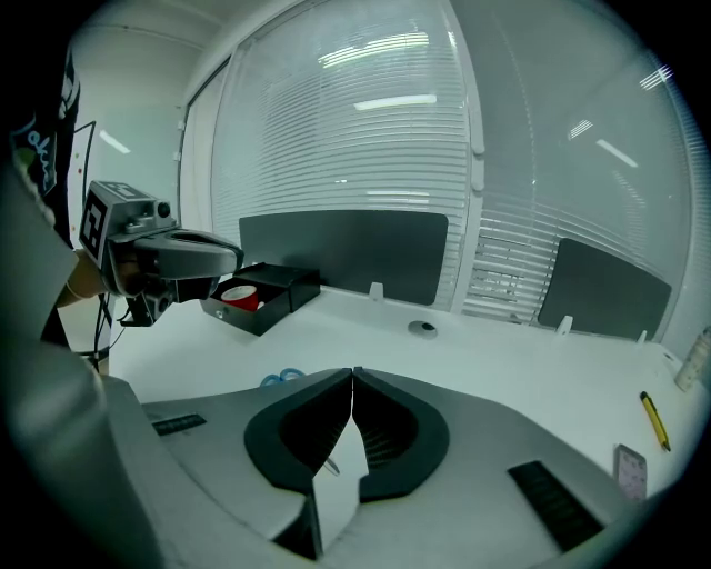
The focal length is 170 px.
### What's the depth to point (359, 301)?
I'd estimate 47.7cm.

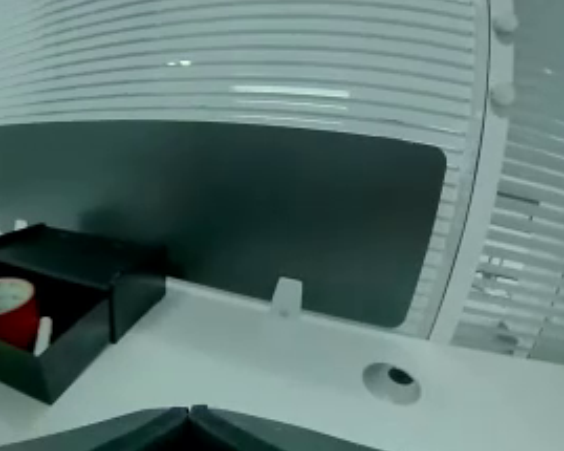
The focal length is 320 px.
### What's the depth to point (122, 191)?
I'd estimate 44.3cm.

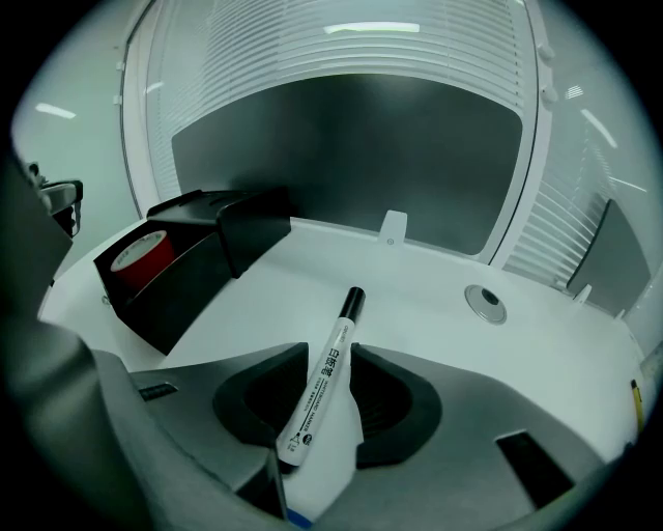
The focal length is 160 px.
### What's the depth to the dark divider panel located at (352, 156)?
I'd estimate 20.0cm.

